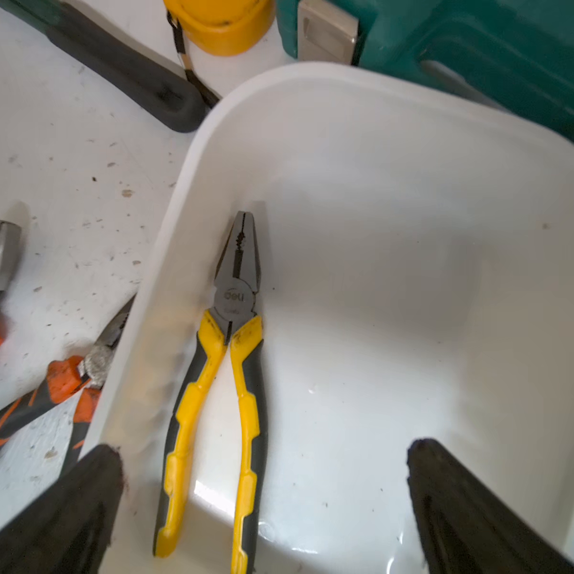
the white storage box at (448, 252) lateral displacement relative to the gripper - right 0.103 m
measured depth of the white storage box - 0.177 m
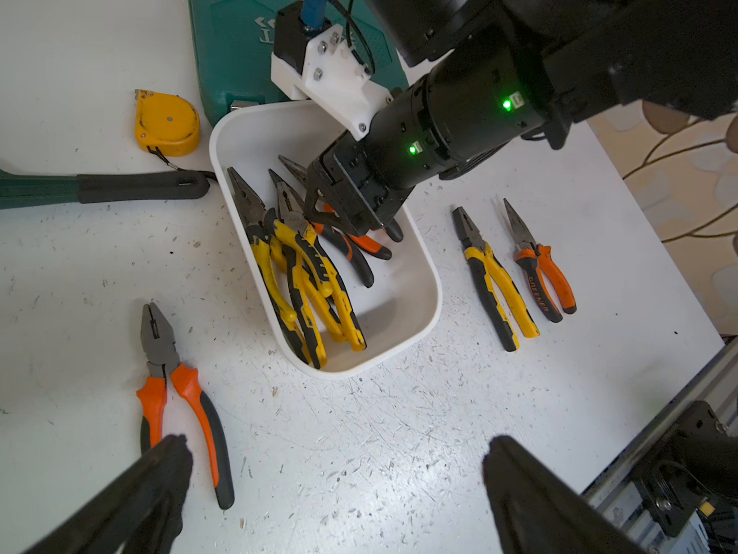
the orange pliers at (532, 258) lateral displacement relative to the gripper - right 0.251 m
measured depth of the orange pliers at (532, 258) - 0.402 m
